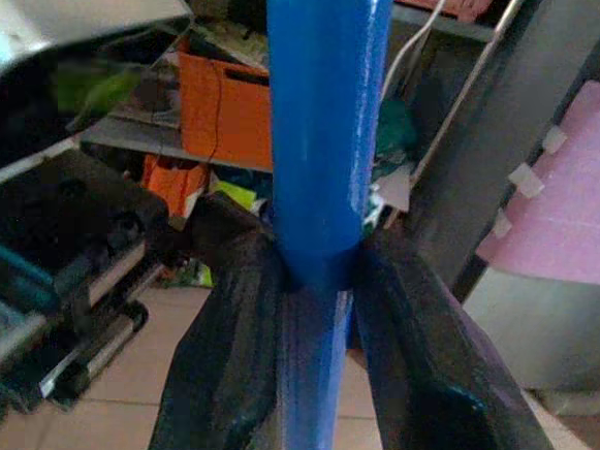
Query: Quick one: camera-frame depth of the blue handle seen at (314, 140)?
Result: Roughly 7.5 centimeters
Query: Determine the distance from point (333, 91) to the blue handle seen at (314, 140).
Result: Roughly 0.9 centimeters
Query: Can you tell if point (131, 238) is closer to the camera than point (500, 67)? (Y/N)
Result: Y
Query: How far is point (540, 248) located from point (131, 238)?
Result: Roughly 78.0 centimeters
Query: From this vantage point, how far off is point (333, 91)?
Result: Roughly 7.1 centimeters
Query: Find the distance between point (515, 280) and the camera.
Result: Roughly 79.3 centimeters
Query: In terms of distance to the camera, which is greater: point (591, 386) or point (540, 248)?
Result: Point (591, 386)
